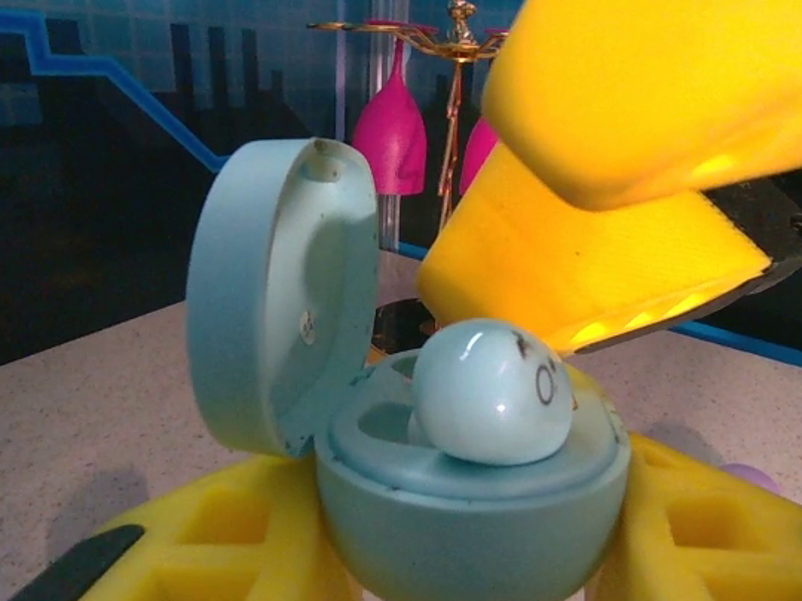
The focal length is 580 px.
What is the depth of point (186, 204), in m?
0.64
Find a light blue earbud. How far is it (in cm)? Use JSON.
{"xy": [492, 398], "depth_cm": 5.8}
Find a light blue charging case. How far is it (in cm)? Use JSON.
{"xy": [440, 533], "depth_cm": 5.7}
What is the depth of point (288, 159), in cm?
6.5
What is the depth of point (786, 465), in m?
0.45
